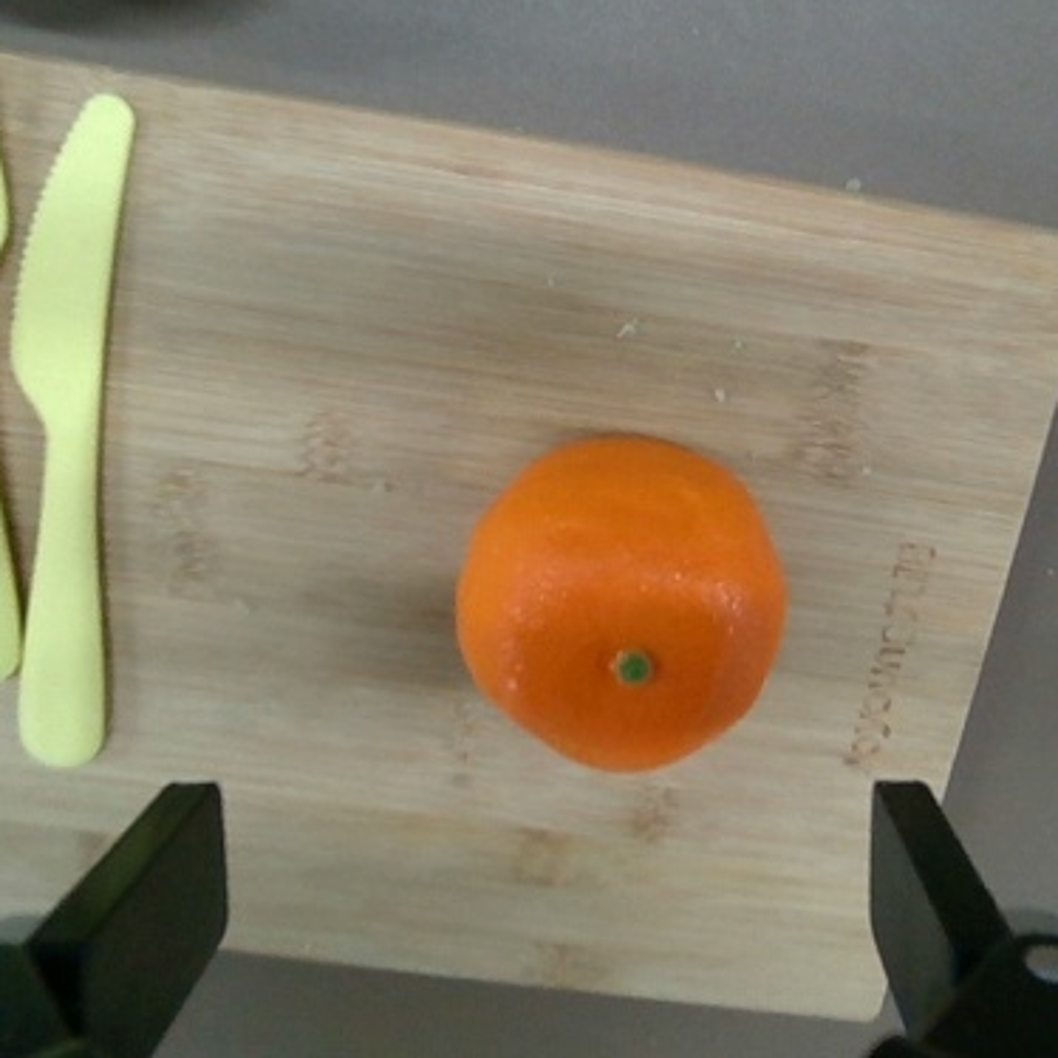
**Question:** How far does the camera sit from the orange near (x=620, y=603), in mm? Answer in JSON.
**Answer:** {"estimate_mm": 225}

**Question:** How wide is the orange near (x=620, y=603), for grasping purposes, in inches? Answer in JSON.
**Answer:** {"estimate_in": 2.8}

